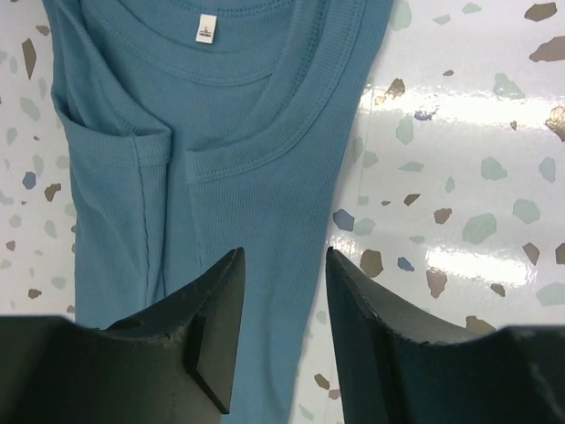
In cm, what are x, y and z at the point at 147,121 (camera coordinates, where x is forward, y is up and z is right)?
(23.8, 5.9, -8.9)

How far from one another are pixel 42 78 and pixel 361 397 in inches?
11.67

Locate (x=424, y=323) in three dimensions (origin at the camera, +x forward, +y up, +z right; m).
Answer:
(0.074, -0.023, 0.030)

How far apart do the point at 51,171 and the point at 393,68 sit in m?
0.256

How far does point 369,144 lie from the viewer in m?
0.213

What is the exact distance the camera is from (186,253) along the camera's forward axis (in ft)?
0.851

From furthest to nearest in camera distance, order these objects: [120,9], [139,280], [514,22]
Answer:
[139,280], [120,9], [514,22]

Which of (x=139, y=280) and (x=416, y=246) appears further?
(x=139, y=280)

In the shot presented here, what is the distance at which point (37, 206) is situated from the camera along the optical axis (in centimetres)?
28.6

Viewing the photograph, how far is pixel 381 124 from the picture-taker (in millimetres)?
209

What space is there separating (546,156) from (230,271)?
0.184 m

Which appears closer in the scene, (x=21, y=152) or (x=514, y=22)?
(x=514, y=22)

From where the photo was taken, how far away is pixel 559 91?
0.184 m

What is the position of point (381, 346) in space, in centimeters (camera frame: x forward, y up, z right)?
(6.5, -2.5, 1.8)

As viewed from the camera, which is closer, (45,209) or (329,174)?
(329,174)

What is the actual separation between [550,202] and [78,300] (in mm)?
340

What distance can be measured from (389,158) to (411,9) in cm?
8.1

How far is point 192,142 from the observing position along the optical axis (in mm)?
238

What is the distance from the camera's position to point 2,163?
0.937ft

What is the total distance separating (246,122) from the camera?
0.736 feet

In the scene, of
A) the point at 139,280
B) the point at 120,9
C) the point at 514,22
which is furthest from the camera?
the point at 139,280

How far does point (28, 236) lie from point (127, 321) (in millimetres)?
281

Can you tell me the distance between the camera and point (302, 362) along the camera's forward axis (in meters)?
0.256
